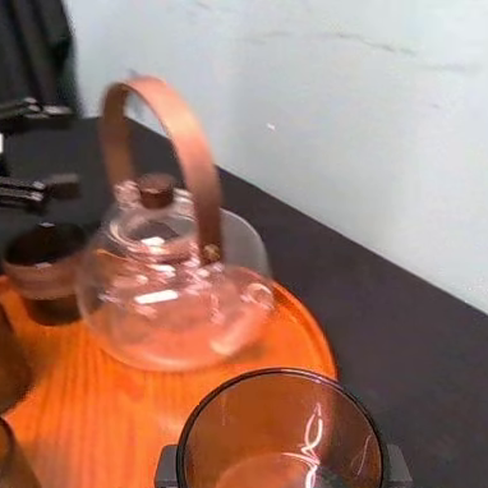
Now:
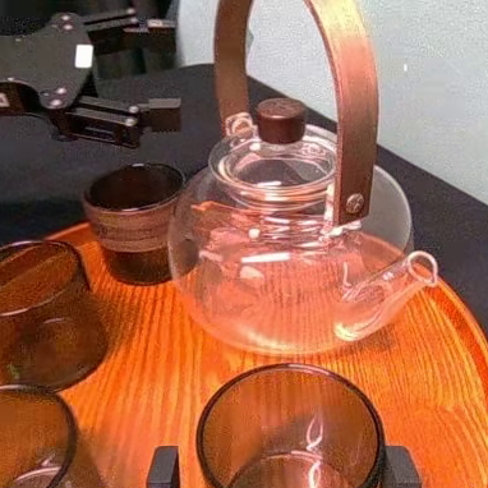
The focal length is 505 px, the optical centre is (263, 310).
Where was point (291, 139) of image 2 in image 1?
[166, 205]
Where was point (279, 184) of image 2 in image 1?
[159, 239]
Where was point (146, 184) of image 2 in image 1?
[53, 242]
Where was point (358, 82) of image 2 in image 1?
[200, 170]
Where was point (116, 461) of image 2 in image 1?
[48, 469]
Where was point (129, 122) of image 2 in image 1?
[37, 196]
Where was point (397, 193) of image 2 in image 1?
[253, 235]
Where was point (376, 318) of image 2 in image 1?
[241, 335]
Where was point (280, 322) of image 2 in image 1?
[173, 345]
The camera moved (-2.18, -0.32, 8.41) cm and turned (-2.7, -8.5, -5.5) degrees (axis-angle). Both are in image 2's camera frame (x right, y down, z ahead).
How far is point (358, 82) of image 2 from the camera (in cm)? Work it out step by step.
Same point in image 1: (200, 170)
Lens distortion: small
Without the rotation = (200, 170) rotated by (2.7, 8.5, 5.5) degrees = (290, 143)
Parallax in x = 290 − 358 = -68 px
Pixels from centre = 290 − 263 = 27 px
Depth = (focal length × move right − pixels from centre × move ahead) ÷ parallax = (505 × (-2.18) − 27 × 8.41) ÷ (-68) = (-1100.9 − 227.07) ÷ (-68) = -1327.97 ÷ (-68) = 19.5 cm
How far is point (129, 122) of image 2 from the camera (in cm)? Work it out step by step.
Same point in image 1: (37, 196)
Lens distortion: small
Without the rotation = (37, 196) rotated by (2.7, 8.5, 5.5) degrees = (132, 160)
Parallax in y = 160 − 122 = 38 px
Pixels from centre = 160 − 310 = -150 px
Depth = (focal length × move down − pixels from centre × move ahead) ÷ parallax = (505 × (-0.32) − (-150) × 8.41) ÷ 38 = (-161.6 − (-1261.5)) ÷ 38 = 1099.9 ÷ 38 = 28.9 cm
